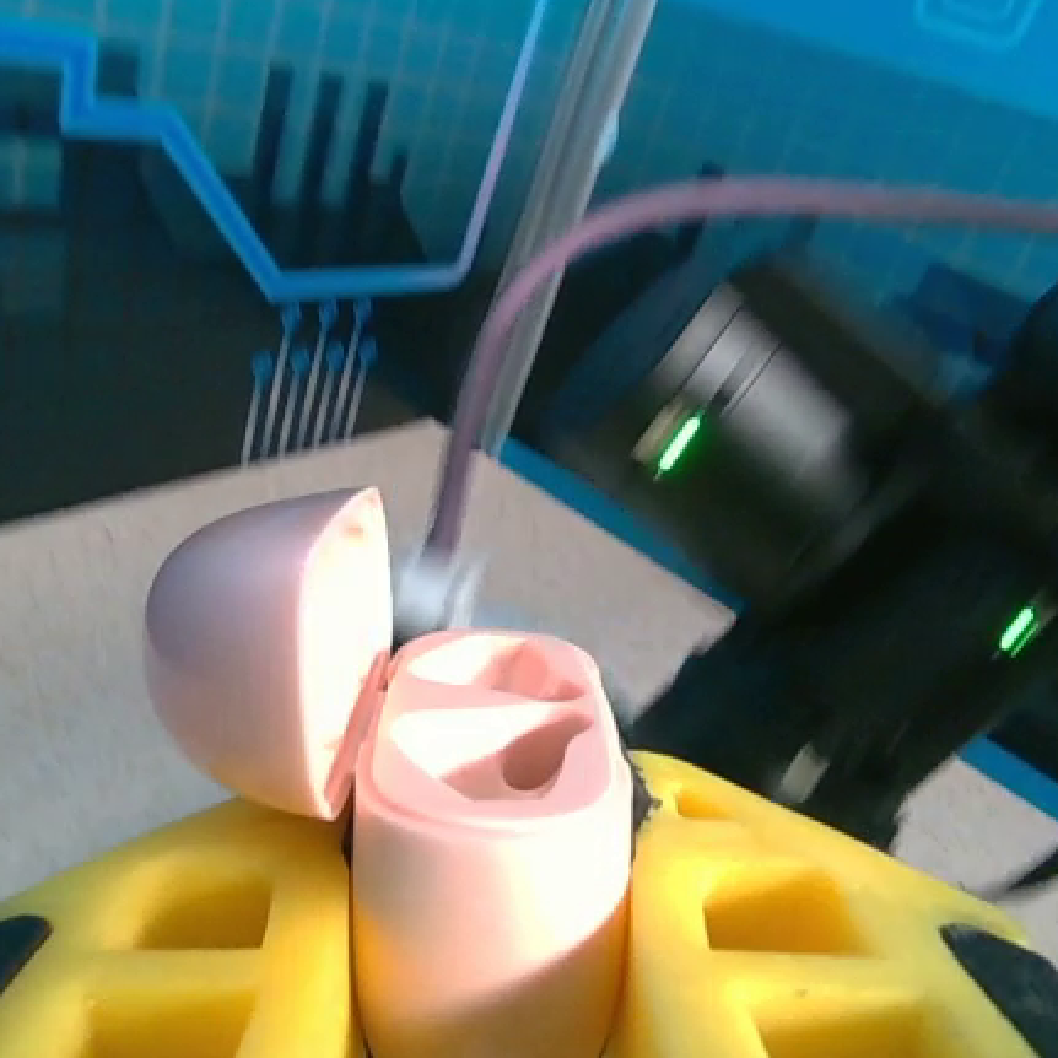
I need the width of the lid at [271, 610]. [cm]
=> ~2.2 centimeters.
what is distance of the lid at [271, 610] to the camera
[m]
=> ~0.075 meters.
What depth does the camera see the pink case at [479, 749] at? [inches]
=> ~3.1 inches.
